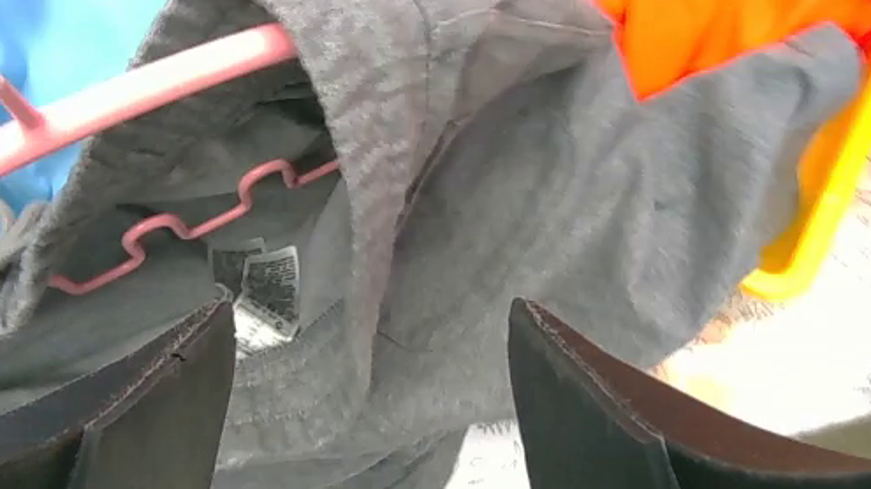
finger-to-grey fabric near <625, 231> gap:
21.5 cm
